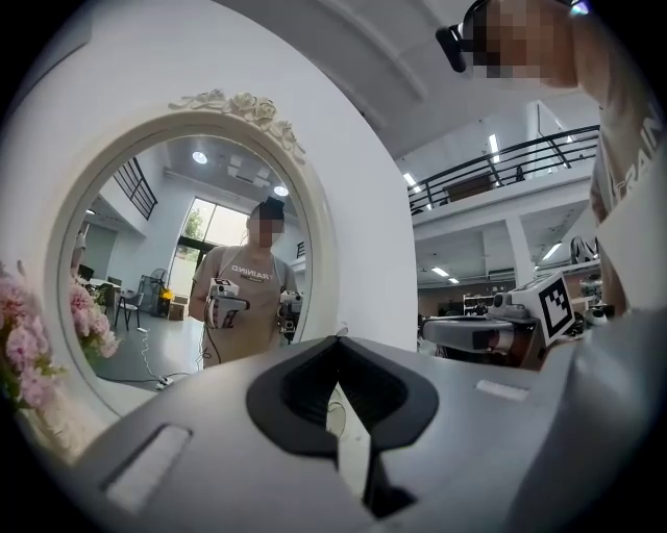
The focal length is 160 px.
[request] Please report the distance between the lens and the spot at pixel (387, 142). [cm] Roughly is fine. Return JSON.
[reply] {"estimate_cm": 328}
[request] I need to know which of the spot at pixel (396, 289) and the spot at pixel (355, 333) is farther from the camera. Return JSON.
[reply] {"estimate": "spot at pixel (396, 289)"}
[request] How far away does the spot at pixel (467, 340) sit from the point where this was shot? [cm] Roughly is fine. Return JSON.
[reply] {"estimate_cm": 13}
